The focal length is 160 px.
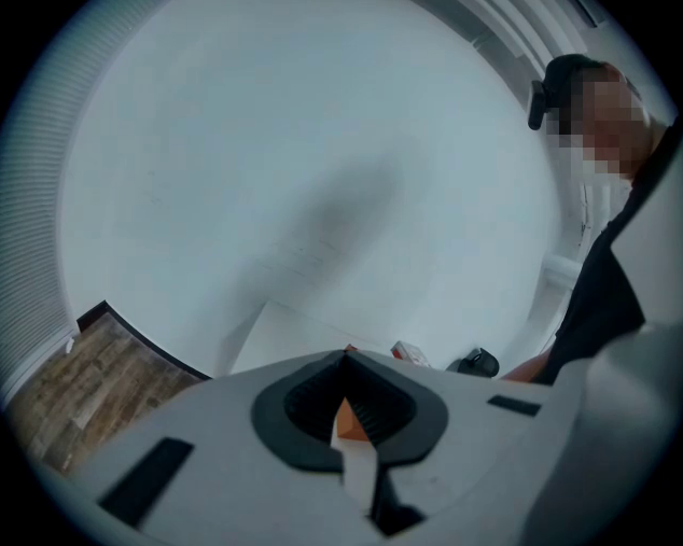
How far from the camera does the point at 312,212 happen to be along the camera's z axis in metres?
0.514

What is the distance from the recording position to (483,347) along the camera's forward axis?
3.193 feet

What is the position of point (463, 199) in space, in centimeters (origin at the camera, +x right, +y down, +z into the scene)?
(52.6, -31.6, 56.8)

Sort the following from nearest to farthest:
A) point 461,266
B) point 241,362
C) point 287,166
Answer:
point 241,362 < point 287,166 < point 461,266

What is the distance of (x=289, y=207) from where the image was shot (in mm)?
496

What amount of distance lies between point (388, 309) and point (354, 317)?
151 millimetres

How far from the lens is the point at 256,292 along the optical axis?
22.63 inches

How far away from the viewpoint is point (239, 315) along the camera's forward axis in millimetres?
593

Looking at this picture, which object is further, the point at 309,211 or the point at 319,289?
the point at 319,289

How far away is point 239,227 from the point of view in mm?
490

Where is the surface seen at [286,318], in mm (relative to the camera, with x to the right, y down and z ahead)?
(-198, 162, 553)

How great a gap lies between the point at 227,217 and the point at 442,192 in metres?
0.799

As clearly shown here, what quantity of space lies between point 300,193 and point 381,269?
40.2 cm

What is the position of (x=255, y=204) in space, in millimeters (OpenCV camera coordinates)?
(-281, -226, 475)

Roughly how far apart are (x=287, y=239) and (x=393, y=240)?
1.259 ft

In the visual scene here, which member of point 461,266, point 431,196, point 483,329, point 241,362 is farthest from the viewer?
point 483,329

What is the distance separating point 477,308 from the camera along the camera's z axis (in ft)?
2.623

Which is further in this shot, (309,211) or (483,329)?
(483,329)

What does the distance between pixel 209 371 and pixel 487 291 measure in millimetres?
1649

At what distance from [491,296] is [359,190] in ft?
3.333

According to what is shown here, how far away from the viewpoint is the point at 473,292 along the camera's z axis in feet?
2.447

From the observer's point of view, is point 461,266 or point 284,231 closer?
point 284,231

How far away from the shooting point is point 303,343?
49.4cm
